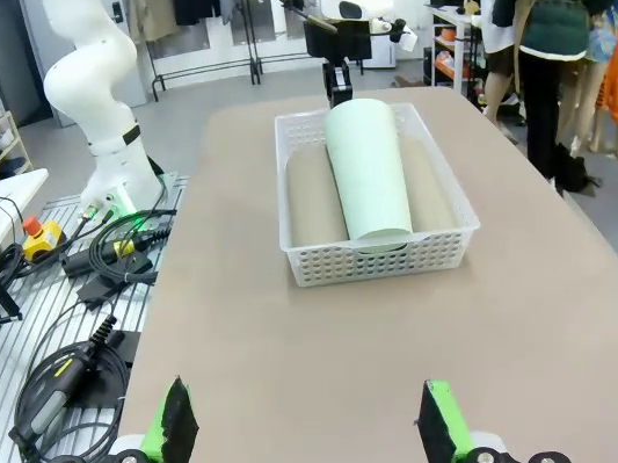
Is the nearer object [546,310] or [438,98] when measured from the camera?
[546,310]

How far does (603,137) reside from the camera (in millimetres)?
2481

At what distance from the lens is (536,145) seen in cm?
183.6

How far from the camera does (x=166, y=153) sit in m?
2.67

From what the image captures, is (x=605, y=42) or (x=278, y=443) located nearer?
(x=278, y=443)

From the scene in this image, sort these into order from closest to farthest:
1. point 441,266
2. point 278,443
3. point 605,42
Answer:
point 278,443, point 441,266, point 605,42

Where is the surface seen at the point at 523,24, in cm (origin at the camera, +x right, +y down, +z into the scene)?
(91.4, -90.3, 150.1)

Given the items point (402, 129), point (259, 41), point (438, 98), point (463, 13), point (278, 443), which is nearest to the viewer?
point (278, 443)

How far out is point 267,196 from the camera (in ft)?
2.08

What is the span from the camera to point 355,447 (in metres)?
0.32

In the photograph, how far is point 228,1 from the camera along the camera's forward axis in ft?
10.70

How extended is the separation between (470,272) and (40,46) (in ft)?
14.15

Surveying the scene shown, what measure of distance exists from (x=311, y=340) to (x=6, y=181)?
3.694 feet

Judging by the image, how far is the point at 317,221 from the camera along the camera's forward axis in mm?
457

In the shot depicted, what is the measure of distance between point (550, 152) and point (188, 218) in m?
1.87

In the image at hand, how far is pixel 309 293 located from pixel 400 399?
6.47 inches

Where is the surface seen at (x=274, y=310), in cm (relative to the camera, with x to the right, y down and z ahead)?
(-3.8, 8.6, 45.4)

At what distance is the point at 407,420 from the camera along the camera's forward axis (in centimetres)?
33.4

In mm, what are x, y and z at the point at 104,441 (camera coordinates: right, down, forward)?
(-280, 282, 478)

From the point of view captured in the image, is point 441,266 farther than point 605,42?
No

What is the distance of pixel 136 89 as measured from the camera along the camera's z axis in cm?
345.3

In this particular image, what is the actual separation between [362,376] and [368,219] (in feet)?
0.50

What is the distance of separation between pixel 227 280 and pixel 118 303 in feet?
1.01
